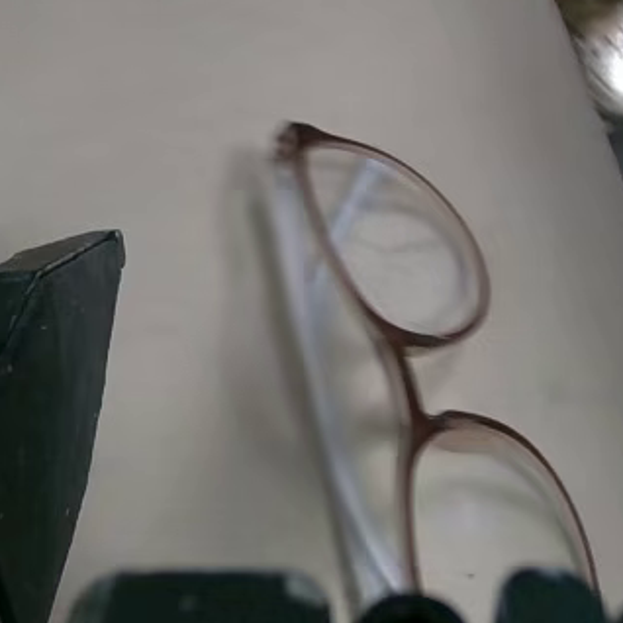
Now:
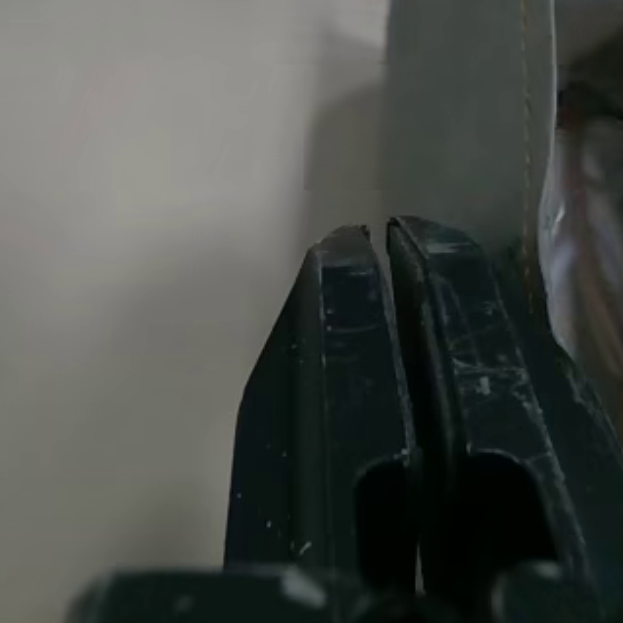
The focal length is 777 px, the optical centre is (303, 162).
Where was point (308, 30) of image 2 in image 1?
[4, 141]
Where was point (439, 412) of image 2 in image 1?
on the gripper
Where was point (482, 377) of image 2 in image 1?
on the gripper
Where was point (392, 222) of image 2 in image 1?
on the gripper
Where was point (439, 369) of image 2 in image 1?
on the gripper
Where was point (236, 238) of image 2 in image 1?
out of view
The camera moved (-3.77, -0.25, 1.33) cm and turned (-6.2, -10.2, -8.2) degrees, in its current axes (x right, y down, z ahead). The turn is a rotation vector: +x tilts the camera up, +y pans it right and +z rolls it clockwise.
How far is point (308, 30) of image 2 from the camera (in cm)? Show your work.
Same point in image 1: (4, 141)
Lens distortion: small
Corrected for the turn = (4, 141) rotated by (6.2, 10.2, 8.2) degrees = (163, 28)
Disparity in x = 163 - 308 = -145 px
Pixels from centre = 163 - 303 = -140 px
Depth = (focal length * move right - pixels from centre * move ahead) / disparity = (777 * (-3.77) - (-140) * 1.33) / (-145) = (-2929.29 - (-186.2)) / (-145) = -2743.09 / (-145) = 18.9 cm
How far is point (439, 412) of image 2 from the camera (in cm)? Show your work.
Same point in image 1: it moves with the camera, so can't triangulate
Estimated depth ~ 6.4 cm
